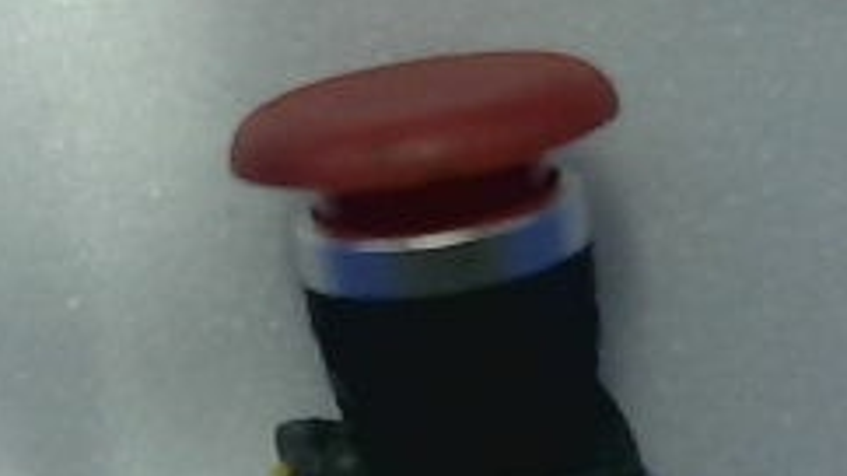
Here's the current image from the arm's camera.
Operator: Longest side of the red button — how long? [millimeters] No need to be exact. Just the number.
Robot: 40
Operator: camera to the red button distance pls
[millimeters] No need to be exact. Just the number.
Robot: 161
